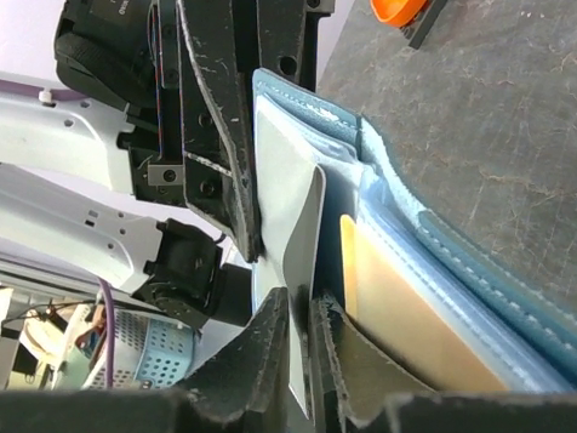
Question: Between the surface at x=546, y=280 and the surface at x=45, y=366, which is at greater depth?
Answer: The surface at x=45, y=366

Question: What distance separates the surface at x=343, y=144 from the camera? Give it in centimeters.
Answer: 12.6cm

Question: Estimate the camera's range to the surface at x=222, y=359. Give it in centimeters.
Answer: 9.2cm

Question: please estimate depth for the surface at x=79, y=296
Give it in centimeters.
Answer: 87.8cm

Question: Range to the surface at x=74, y=346? Give it in centimeters.
Answer: 91.5cm

